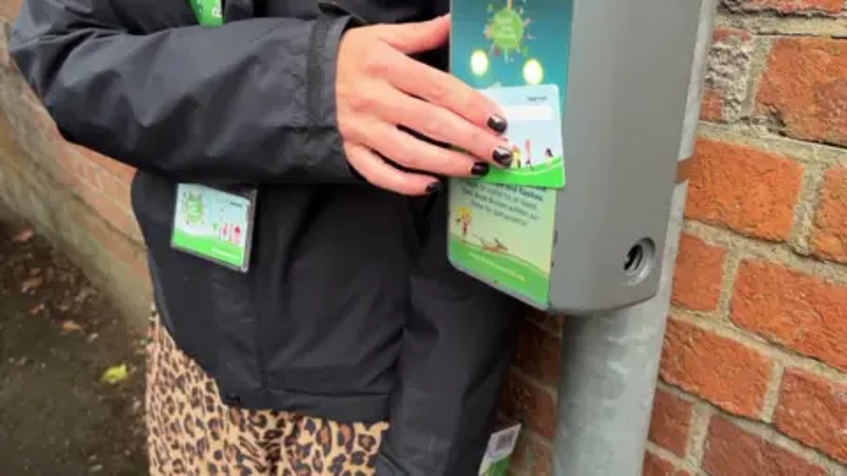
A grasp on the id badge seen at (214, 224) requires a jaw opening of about 10 centimeters.
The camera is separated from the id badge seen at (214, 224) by 126 centimeters.
